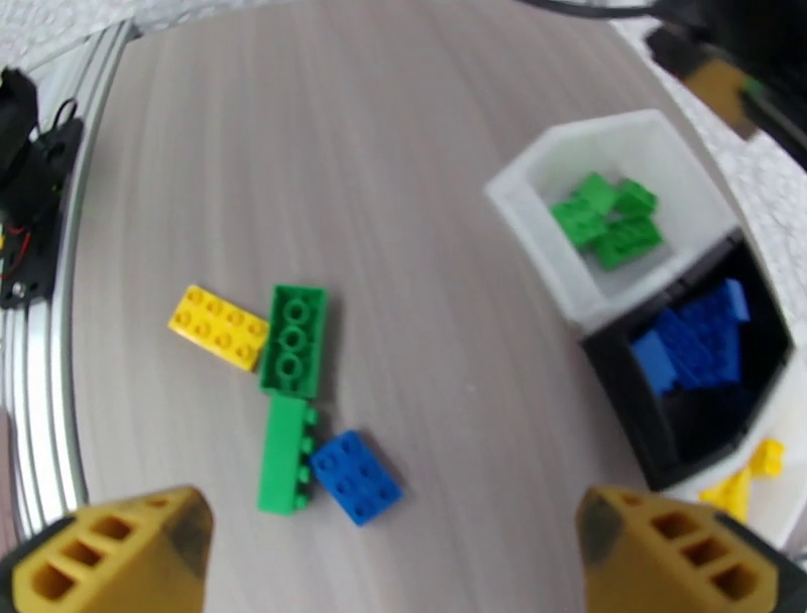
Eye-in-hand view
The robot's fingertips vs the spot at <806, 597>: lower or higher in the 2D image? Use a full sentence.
In the 2D image, the robot's fingertips appear higher than the spot at <806, 597>.
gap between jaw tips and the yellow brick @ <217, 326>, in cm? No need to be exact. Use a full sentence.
The straight-line distance between the gripper tips and the yellow brick @ <217, 326> is 20cm.
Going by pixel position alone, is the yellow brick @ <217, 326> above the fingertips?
Yes.
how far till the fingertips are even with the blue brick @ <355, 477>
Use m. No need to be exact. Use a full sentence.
The forward distance from the fingertips along the tool axis to the blue brick @ <355, 477> is 0.09m.
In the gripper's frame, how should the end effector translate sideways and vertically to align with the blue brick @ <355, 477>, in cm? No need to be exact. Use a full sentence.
To line the gripper up with the blue brick @ <355, 477> in its own frame, it should move 3cm left and 9cm down.
